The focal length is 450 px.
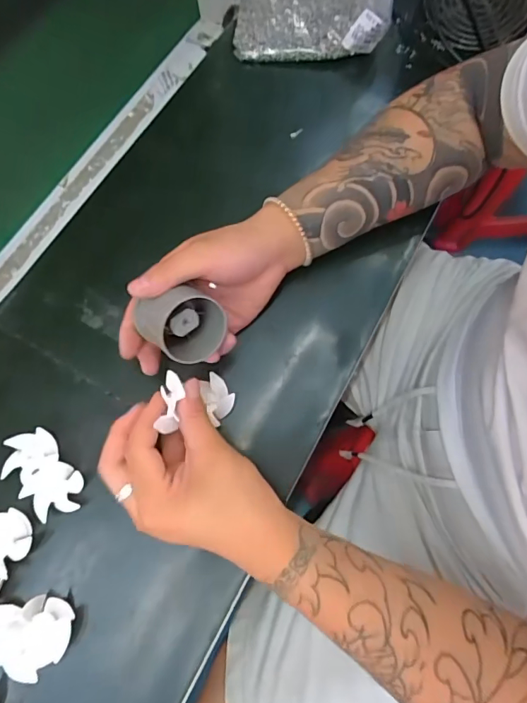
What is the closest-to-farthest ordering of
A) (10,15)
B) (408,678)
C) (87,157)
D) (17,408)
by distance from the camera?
(408,678) < (17,408) < (87,157) < (10,15)

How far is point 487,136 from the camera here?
14.28 inches

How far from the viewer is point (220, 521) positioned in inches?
11.77

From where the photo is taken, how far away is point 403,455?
19.47 inches

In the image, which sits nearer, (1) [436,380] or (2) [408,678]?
(2) [408,678]

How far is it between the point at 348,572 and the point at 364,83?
48.2 cm

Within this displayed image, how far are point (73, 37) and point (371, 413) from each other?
24.82 inches

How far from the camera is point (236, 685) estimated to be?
0.47 meters

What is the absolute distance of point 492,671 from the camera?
0.992 ft

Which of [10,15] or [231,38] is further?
[10,15]

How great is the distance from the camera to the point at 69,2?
547mm

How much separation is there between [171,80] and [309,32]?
16.2 centimetres

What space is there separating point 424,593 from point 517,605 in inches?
5.32

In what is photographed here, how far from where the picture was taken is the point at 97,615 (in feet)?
1.19

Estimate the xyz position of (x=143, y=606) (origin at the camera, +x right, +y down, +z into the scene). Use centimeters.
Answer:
(-9.3, 19.7, 37.0)

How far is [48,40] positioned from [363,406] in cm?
63.5

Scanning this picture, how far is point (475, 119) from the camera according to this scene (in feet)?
1.16

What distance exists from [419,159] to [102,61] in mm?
467

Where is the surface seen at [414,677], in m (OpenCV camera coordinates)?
(0.097, 0.207, 0.304)

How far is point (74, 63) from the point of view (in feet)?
1.87

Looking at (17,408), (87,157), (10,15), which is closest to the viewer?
(17,408)

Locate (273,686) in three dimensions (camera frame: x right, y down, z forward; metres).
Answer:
(0.011, 0.320, 0.461)

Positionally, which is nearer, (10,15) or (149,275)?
(149,275)
